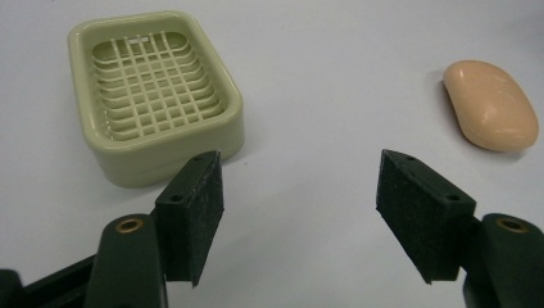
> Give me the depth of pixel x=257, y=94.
21.2 cm
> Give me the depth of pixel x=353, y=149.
19.0 cm
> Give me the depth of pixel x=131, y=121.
16.4 cm
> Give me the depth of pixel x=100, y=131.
14.1 cm
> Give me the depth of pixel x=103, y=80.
17.9 cm
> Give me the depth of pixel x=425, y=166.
8.7 cm
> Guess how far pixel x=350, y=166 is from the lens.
18.2 cm
